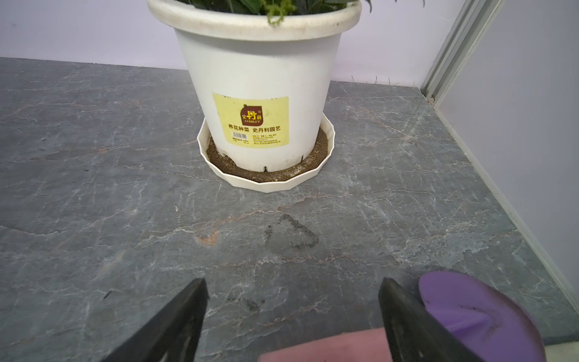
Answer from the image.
Checking alignment with the flowerpot located at (260, 78): does the arm go left or right?

left

Tell me whether the hand should shift up or down, as the wrist camera sees it, to point at the flowerpot located at (260, 78).

up

Moving forward 2 inches along where it's aimed, does the hand stay short of the flowerpot located at (260, 78)? Answer yes or no.

yes

